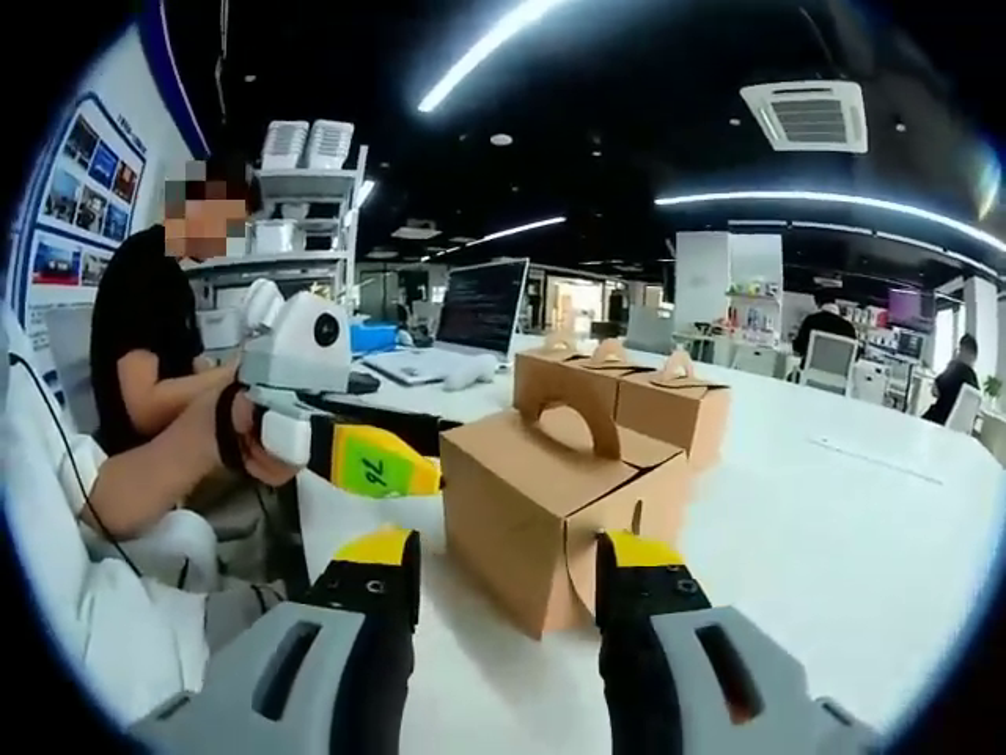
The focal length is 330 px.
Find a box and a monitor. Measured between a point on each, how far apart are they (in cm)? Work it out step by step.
Box: pixel (543, 475), depth ≈ 13.4 cm
Monitor: pixel (483, 298), depth ≈ 83.1 cm
Gap in the image plane ≈ 25.9 cm
Depth gap = 83.1 - 13.4 = 69.7 cm
Straight-line distance = sqrt(gap in the image plane^2 + depth gap^2) = sqrt(25.9^2 + 69.7^2) = 74.4 cm
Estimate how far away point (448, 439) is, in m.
0.170
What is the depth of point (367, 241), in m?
5.284
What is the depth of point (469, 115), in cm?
235.0
